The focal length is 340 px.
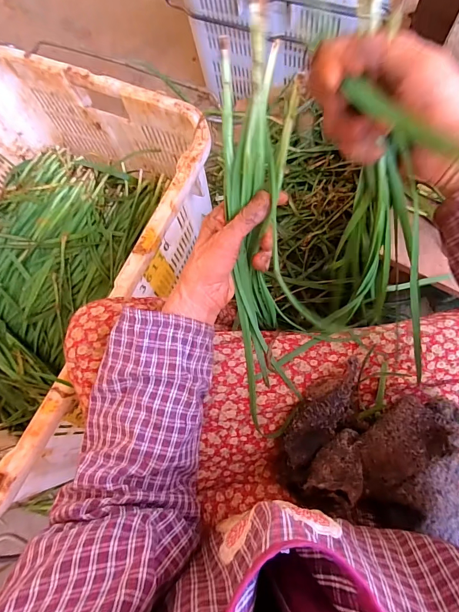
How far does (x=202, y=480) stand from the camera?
1.246ft

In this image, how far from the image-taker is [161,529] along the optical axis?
27.5cm

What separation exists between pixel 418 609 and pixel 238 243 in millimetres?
290

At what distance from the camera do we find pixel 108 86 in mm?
614

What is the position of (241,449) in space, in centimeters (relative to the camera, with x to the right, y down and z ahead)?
(1.6, 16.6, 38.0)

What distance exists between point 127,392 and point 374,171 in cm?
28.2

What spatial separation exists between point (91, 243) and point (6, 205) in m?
0.180

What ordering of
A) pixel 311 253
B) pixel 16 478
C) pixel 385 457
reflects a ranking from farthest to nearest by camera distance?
pixel 311 253, pixel 16 478, pixel 385 457

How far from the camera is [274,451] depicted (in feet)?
1.289

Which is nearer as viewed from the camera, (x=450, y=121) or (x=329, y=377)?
(x=450, y=121)

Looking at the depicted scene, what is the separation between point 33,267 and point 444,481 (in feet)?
2.544

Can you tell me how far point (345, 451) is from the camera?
12.99 inches

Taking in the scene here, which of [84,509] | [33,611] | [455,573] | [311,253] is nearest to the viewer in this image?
[455,573]

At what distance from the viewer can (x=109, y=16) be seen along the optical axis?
4.261ft

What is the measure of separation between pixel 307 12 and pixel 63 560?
3.105 feet

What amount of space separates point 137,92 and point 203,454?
0.575 meters

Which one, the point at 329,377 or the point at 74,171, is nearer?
the point at 329,377

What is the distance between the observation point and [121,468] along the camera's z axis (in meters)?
0.301

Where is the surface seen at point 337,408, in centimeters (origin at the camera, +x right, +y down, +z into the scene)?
(11.4, 10.8, 33.7)

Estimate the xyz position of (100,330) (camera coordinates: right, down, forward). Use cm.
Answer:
(-12.3, 2.6, 35.0)

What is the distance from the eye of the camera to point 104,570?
22.5 centimetres

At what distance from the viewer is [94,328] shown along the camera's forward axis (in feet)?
1.155

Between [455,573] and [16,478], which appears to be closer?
[455,573]
